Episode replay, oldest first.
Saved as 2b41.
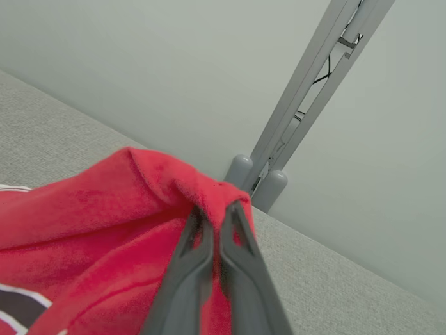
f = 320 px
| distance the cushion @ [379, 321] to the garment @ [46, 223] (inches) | 11.1 |
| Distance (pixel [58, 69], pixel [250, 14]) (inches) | 16.6 |
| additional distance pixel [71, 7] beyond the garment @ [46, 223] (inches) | 17.3 |
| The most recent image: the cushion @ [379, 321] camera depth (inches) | 10.8 |
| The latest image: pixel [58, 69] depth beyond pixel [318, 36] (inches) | 7.5 |
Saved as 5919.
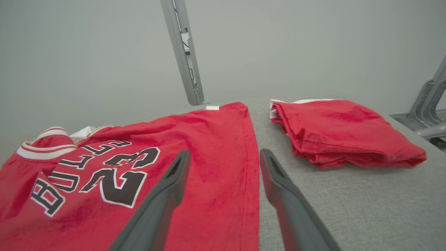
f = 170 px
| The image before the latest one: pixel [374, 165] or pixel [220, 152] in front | pixel [374, 165] |
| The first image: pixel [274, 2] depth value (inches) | 17.7 |
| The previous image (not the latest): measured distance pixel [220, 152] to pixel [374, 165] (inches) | 10.7 |
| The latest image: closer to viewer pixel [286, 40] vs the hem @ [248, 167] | hem @ [248, 167] |
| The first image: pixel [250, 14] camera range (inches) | 18.5 |
